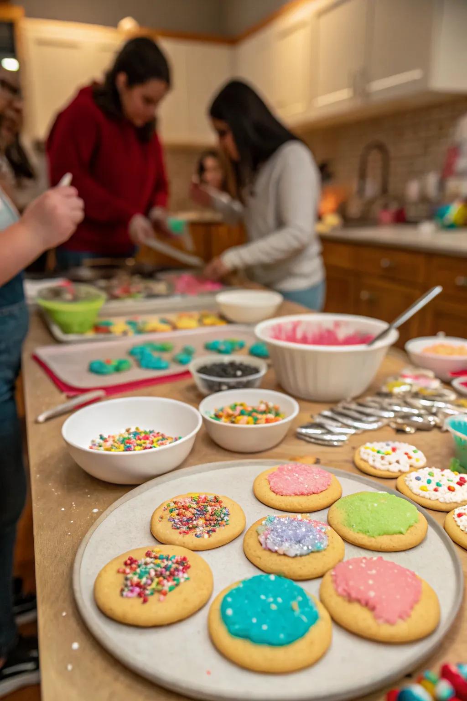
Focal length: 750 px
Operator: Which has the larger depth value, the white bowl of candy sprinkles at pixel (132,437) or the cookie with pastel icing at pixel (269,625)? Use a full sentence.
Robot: Of the two, the white bowl of candy sprinkles at pixel (132,437) and the cookie with pastel icing at pixel (269,625), the farther is the white bowl of candy sprinkles.
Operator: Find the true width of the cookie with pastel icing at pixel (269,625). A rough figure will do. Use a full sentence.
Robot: For the cookie with pastel icing at pixel (269,625), the width is 8 centimetres.
